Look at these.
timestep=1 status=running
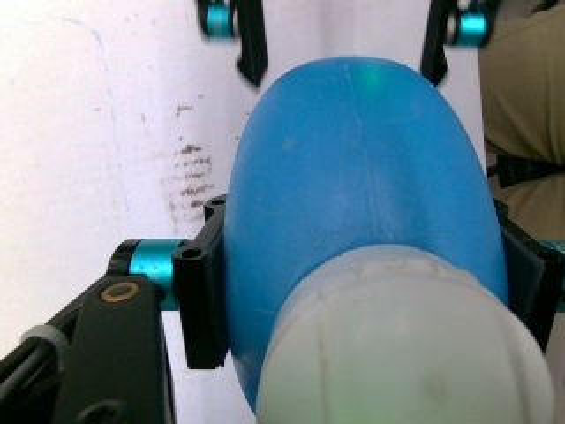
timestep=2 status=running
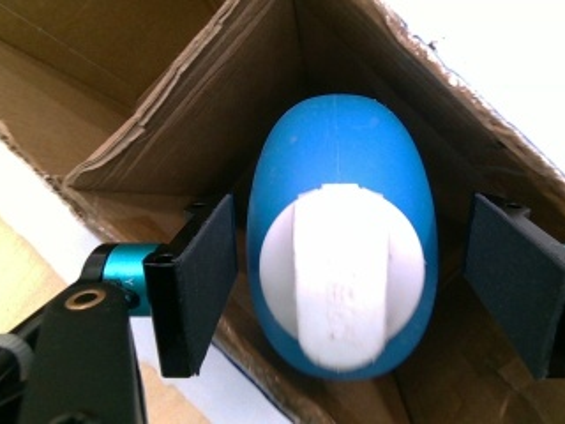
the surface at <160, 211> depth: 141 mm
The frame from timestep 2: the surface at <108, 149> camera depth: 107 mm
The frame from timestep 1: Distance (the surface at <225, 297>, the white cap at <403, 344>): 48 mm
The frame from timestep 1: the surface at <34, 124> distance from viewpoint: 338 mm
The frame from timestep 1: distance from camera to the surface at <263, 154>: 90 mm
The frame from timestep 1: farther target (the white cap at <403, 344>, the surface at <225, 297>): the surface at <225, 297>
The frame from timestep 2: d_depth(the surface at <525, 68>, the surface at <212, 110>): 107 mm
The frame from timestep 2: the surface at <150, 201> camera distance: 141 mm
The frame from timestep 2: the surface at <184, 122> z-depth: 129 mm
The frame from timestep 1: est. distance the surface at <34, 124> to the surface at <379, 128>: 345 mm
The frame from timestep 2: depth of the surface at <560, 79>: 242 mm
